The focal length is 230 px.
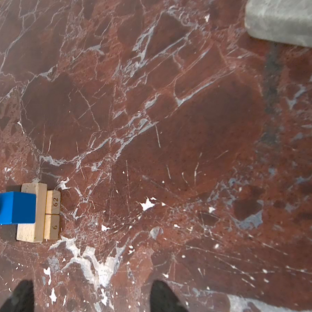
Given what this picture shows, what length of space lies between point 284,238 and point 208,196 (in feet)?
0.164

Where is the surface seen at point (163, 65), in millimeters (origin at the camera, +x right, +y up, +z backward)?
(4, 83, -240)

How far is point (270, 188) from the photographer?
7.48 inches

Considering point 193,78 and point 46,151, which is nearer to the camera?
point 193,78

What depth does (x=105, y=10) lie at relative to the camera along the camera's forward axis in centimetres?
28.4

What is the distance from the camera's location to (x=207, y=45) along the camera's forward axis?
0.227 meters

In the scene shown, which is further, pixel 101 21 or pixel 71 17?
pixel 71 17

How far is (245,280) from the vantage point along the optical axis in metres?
0.183

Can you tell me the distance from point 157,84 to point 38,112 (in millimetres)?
173

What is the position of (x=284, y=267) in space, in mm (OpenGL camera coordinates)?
(77, -67, -178)

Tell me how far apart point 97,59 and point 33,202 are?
6.82 inches

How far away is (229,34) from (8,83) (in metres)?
0.323

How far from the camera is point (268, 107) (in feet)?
0.659

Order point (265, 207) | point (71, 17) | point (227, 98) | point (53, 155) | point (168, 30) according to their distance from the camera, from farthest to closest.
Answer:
point (71, 17) > point (53, 155) > point (168, 30) > point (227, 98) > point (265, 207)

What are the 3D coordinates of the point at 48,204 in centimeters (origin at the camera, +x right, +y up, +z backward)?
(-12.0, -5.1, -23.9)

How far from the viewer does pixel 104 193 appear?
0.234 m

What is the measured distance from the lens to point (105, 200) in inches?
9.13

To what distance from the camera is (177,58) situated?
0.236m

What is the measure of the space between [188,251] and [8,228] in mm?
235

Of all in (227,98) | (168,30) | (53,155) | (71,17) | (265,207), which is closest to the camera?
(265,207)

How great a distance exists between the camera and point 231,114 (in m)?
0.209

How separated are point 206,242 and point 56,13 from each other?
343mm

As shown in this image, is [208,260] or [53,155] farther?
[53,155]
